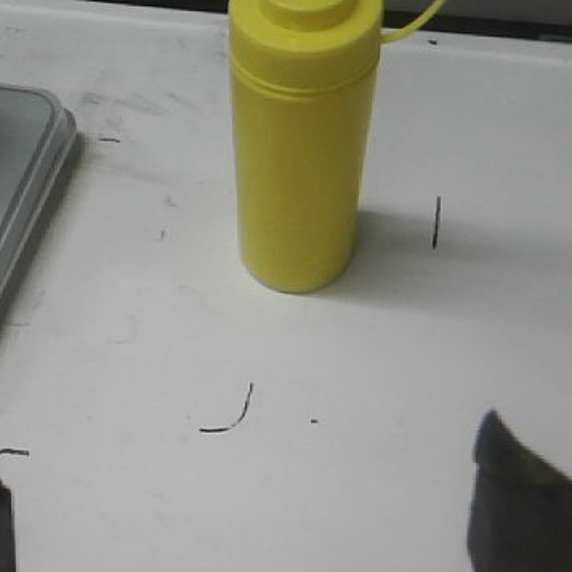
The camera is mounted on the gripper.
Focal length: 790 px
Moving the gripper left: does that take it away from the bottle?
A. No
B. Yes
B. Yes
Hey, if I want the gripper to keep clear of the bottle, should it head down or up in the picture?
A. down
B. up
A. down
